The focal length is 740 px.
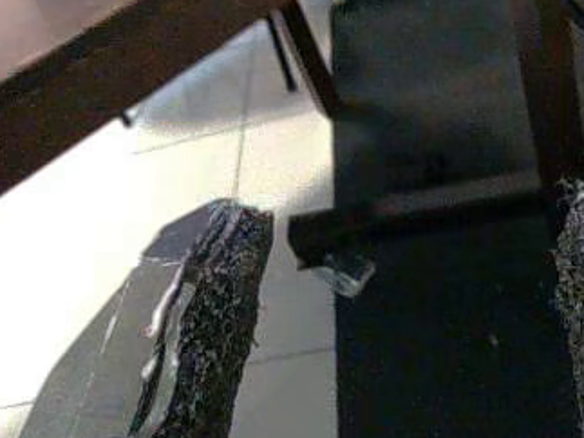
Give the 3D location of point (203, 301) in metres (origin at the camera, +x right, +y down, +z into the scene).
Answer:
(-0.010, 0.009, 0.085)

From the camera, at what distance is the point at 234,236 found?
9.1cm

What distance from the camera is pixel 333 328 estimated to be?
1036 millimetres

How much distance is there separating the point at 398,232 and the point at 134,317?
0.90 metres

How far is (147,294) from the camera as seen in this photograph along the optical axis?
0.08 m

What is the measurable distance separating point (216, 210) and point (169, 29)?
0.37m

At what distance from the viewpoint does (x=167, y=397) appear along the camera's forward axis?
7.7 cm

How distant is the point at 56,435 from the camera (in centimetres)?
7.1

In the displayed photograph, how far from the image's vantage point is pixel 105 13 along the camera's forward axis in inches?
16.81

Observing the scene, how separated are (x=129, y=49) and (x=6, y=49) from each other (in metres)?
0.07

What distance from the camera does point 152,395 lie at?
78mm

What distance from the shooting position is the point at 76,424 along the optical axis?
7.2cm

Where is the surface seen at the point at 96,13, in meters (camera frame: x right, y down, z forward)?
(-0.116, -0.122, 0.432)

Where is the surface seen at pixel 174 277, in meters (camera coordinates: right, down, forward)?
(-0.013, 0.007, 0.086)

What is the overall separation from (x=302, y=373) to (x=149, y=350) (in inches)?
37.41

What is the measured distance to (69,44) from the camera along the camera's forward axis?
421mm

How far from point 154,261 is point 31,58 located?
0.37 meters

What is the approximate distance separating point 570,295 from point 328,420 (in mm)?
882
